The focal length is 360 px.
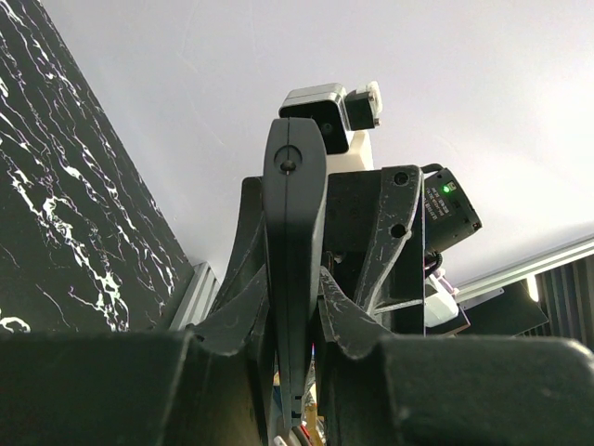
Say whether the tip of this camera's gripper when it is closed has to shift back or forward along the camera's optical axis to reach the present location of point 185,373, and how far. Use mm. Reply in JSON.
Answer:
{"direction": "back", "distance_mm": 110}

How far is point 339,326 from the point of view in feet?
0.279

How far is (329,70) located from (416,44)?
16.6cm

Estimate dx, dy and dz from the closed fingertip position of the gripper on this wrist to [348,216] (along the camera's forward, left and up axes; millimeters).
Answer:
(78, -33, 26)

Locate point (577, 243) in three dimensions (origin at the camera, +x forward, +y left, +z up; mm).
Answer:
(835, -652, -41)

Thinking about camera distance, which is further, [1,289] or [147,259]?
[147,259]

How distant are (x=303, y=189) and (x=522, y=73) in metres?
0.798

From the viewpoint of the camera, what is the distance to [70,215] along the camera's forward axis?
1.409ft

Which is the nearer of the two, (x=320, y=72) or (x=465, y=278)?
(x=320, y=72)

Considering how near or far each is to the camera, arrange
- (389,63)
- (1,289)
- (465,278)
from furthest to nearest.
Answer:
(465,278) > (389,63) > (1,289)

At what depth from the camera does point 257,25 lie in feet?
2.092

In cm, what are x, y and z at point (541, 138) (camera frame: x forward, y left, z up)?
(73.7, -50.1, 18.0)

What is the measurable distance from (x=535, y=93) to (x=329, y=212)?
2.282 ft

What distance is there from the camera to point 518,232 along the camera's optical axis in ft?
2.679

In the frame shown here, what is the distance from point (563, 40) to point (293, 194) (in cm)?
84.3

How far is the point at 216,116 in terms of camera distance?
27.18 inches

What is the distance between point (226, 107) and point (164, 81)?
0.120 meters

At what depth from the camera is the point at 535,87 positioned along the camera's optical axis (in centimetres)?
69.7

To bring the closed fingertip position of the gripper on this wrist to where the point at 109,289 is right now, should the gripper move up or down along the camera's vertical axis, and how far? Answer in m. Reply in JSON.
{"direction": "down", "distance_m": 0.059}

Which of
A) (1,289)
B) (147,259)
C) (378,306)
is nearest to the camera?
(378,306)

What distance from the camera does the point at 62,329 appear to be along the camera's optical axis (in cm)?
35.6

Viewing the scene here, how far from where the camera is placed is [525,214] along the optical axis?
800 millimetres

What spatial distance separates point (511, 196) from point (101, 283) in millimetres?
796

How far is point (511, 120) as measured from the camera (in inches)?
28.33

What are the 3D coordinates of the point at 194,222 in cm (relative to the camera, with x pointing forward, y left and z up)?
(76.9, 22.1, 0.8)

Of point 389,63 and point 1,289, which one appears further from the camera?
point 389,63

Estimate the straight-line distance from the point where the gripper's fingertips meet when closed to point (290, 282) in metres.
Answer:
0.065
